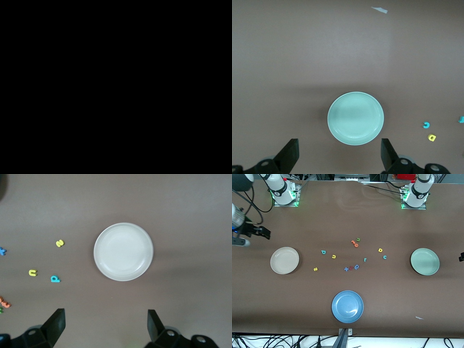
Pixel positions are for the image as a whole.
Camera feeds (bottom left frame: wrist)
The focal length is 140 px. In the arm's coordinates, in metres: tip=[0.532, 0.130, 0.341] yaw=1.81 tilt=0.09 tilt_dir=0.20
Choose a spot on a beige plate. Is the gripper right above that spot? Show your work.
Beige plate: pixel (123, 252)
Going straight down, the gripper lands at: (113, 258)
Gap right in the picture ≈ 0.036 m
Gap up in the picture ≈ 0.023 m
Picture right, in the arm's axes = (cos(yaw), sin(yaw)) = (cos(1.81), sin(1.81)) = (-0.237, 0.972)
Picture up, in the arm's axes = (-sin(yaw), cos(yaw)) = (-0.972, -0.237)
Move = gap right × picture right + gap up × picture up = 0.036 × (-0.237, 0.972) + 0.023 × (-0.972, -0.237) = (-0.031, 0.030) m
Target = tip + move = (0.532, 0.130) + (-0.031, 0.030) = (0.501, 0.160) m
Length of the move = √((-0.031)² + 0.030²) = 0.043 m
Lined up (within 0.02 m)? 0.043 ≥ 0.02, so no
